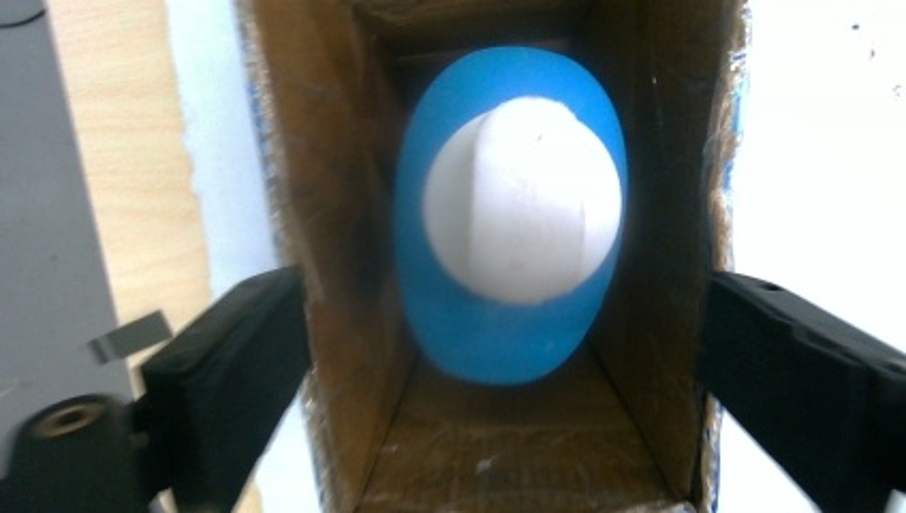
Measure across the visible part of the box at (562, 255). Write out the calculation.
True size: about 9.8 cm
Opposite edges: (289, 255), (727, 255)
Apparent size = 727 - 289 = 438 px
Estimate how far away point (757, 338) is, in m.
0.08
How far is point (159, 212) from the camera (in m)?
0.30
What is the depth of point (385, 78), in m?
0.21
